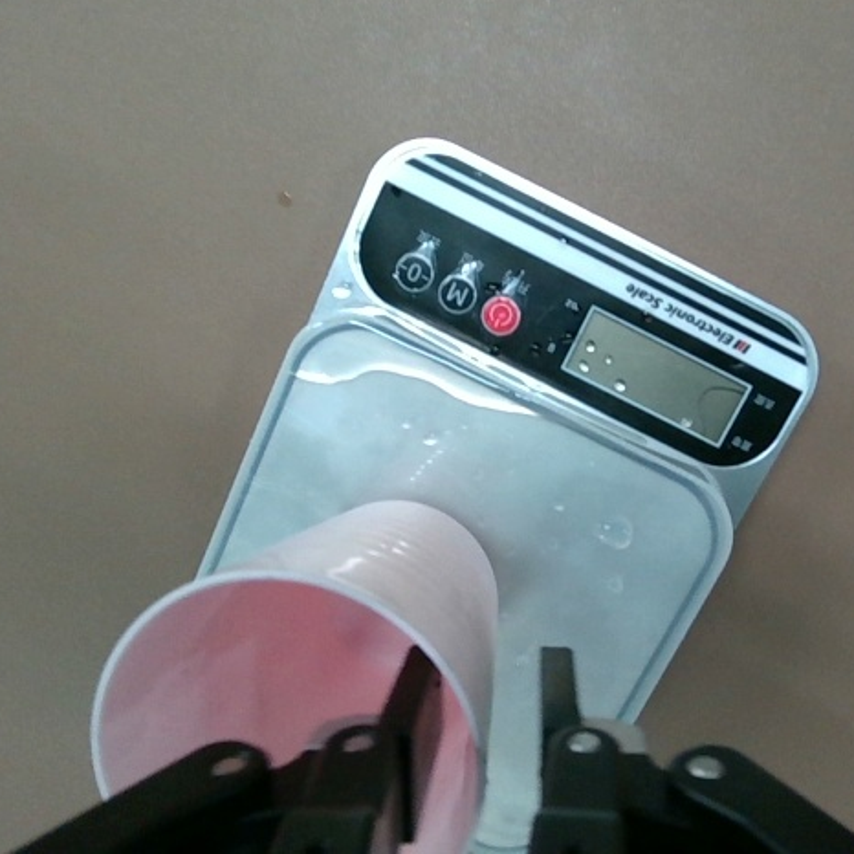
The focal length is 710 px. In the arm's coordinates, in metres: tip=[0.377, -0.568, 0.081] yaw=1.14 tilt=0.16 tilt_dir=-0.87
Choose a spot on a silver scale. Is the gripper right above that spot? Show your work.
Silver scale: pixel (547, 508)
Where the gripper would land: (488, 690)
Offset right in the image ≈ 0.012 m
Offset up in the image ≈ 0.025 m
Image right, in the arm's axes = (cos(yaw), sin(yaw)) = (cos(1.14), sin(1.14)) = (0.418, 0.909)
Image up, in the arm's axes = (-sin(yaw), cos(yaw)) = (-0.909, 0.418)
Move = offset right × image right + offset up × image up = 0.012 × (0.418, 0.909) + 0.025 × (-0.909, 0.418) = (-0.018, 0.021) m
Goal = tip + move = (0.377, -0.568) + (-0.018, 0.021) = (0.359, -0.547) m
Distance to move = √((-0.018)² + 0.021²) = 0.028 m
Lined up (within 0.02 m)? 0.028 ≥ 0.02, so no
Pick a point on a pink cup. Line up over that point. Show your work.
Pink cup: pixel (310, 653)
Where the gripper would land: (488, 690)
Offset right in the image ≈ -0.058 m
Offset up in the image ≈ -0.015 m (measured parallel to the ground, though from here the point appears above the landing spot)
Image right, in the arm's axes = (cos(yaw), sin(yaw)) = (cos(1.14), sin(1.14)) = (0.418, 0.909)
Image up, in the arm's axes = (-sin(yaw), cos(yaw)) = (-0.909, 0.418)
Move = offset right × image right + offset up × image up = -0.058 × (0.418, 0.909) + (-0.015) × (-0.909, 0.418) = (-0.011, -0.059) m
Goal = tip + move = (0.377, -0.568) + (-0.011, -0.059) = (0.366, -0.627) m
Distance to move = √((-0.011)² + (-0.059)²) = 0.060 m
Already lined up (within 0.02 m)? 0.060 ≥ 0.02, so no
